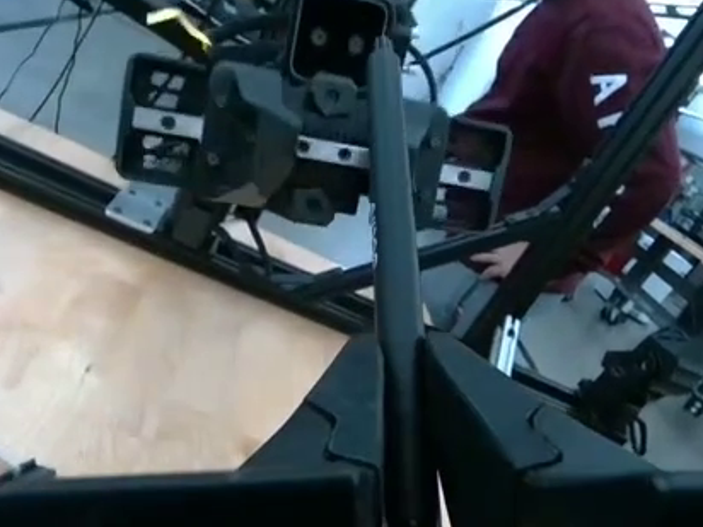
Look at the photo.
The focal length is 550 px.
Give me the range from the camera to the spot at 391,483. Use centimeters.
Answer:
It's 8.8 cm away.
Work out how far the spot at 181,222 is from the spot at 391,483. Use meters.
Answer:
approx 0.519 m
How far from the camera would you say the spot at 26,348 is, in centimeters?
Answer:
Depth: 38.2 cm.
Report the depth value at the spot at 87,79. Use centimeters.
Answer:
336.0 cm, roughly.
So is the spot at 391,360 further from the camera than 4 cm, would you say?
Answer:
yes
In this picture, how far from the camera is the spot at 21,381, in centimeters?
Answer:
I'd estimate 35.9 cm.
